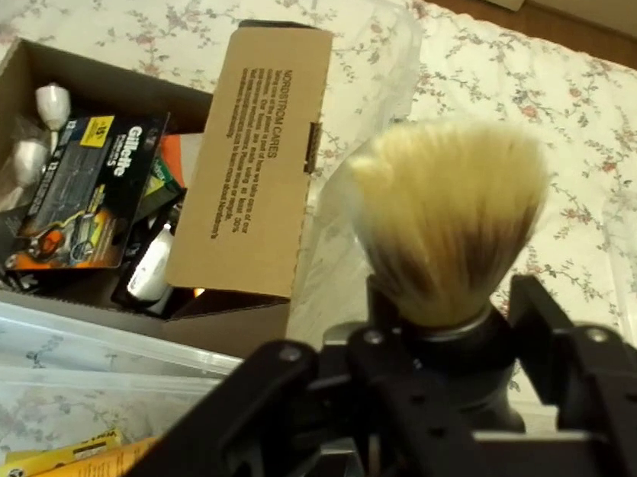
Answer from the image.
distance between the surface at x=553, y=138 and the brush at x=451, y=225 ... 801 mm
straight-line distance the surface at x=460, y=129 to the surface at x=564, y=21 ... 2575 mm
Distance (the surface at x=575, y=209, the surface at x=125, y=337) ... 656 mm
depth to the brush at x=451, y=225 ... 133 mm
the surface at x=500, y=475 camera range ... 75 mm
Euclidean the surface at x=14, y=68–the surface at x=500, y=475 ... 711 mm
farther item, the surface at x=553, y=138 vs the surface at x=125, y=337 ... the surface at x=553, y=138
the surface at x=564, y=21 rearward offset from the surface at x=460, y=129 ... 2188 mm
